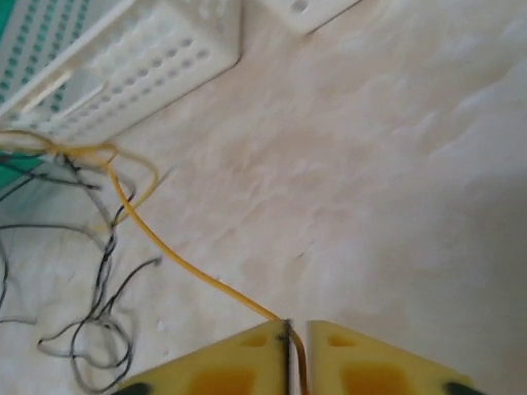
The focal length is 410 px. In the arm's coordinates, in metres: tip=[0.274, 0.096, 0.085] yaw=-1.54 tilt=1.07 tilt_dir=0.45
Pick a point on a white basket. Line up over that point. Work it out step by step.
White basket: at (122, 24)
Spot straight below the gripper: (417, 359)
Error right in the image ≈ -0.119 m
Error up in the image ≈ 0.180 m
Image right, in the arm's axes = (cos(yaw), sin(yaw)) = (cos(-1.54), sin(-1.54)) = (0.031, -1.000)
Image up, in the arm's axes = (-sin(yaw), cos(yaw)) = (1.000, 0.031)
Move = error right * image right + error up * image up = -0.119 * (0.031, -1.000) + 0.180 * (1.000, 0.031) = (0.176, 0.125) m
Goal = tip + move = (0.274, 0.096) + (0.176, 0.125) = (0.450, 0.221) m
Distance to move = sqrt(0.176^2 + 0.125^2) = 0.216 m
Already lined up (within 0.02 m)? 0.216 >= 0.02, so no
